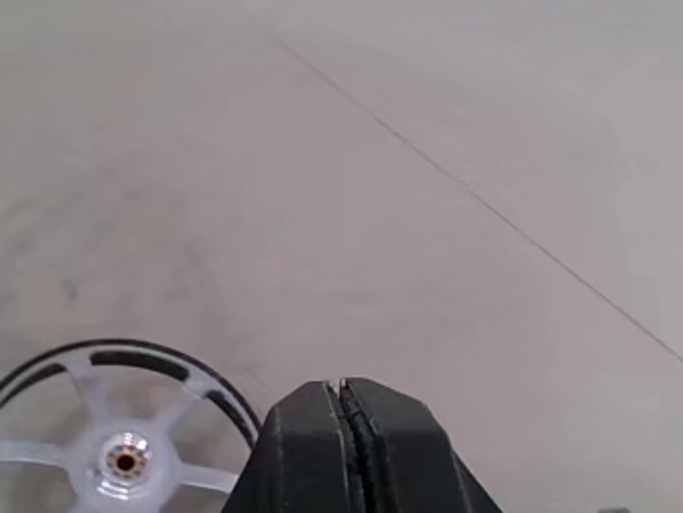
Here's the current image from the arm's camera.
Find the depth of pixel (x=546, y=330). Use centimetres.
29.9 cm.
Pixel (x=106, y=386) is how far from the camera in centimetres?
21.5 cm, roughly.
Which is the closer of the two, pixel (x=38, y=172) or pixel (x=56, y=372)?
Pixel (x=56, y=372), it seems.
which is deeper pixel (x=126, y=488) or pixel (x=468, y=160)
Probably pixel (x=468, y=160).
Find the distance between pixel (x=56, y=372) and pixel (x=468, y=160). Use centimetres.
I'd say 24.6 cm.
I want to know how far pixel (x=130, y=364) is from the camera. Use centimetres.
It's roughly 22.0 cm from the lens.
